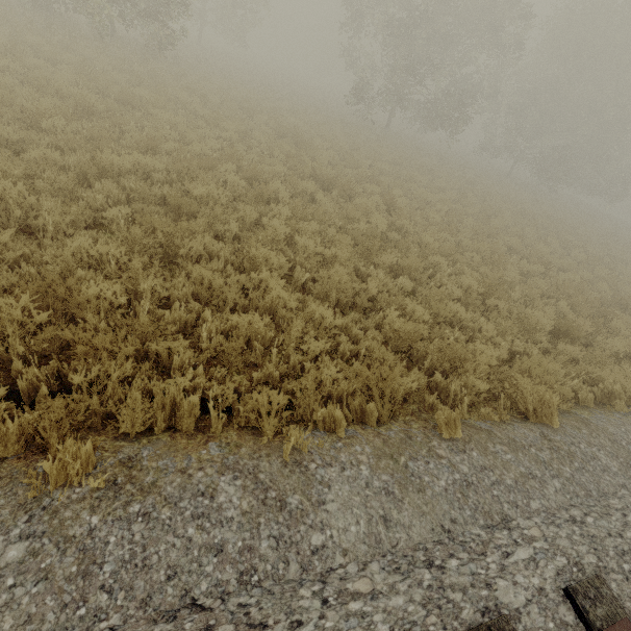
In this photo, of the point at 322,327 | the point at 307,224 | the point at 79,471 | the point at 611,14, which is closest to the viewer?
the point at 79,471

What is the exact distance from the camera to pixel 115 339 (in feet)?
11.5

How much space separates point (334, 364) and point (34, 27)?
19.5 m

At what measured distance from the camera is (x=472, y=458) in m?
3.79

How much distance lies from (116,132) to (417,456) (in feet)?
33.6

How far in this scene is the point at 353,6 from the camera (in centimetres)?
2498

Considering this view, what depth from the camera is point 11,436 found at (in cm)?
260

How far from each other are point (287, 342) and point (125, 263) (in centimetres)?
274

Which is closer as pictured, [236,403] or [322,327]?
[236,403]

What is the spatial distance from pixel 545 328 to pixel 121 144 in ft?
36.2

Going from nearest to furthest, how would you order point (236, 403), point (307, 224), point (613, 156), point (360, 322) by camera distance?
point (236, 403) < point (360, 322) < point (307, 224) < point (613, 156)

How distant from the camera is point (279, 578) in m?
2.36

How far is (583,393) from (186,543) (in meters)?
6.94

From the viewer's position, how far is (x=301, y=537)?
2.60 metres

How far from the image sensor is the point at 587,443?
186 inches

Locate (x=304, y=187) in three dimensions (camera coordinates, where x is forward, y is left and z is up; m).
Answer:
(9.49, 0.31, 3.67)

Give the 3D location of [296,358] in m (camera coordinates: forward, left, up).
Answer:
(4.45, 0.25, -0.57)

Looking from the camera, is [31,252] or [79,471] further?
[31,252]

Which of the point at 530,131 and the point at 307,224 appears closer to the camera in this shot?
the point at 307,224

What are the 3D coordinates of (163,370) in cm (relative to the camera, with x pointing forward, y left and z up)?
(392, 177, -63)

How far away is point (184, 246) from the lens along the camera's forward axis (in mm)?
5530

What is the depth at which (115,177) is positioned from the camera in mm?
6653
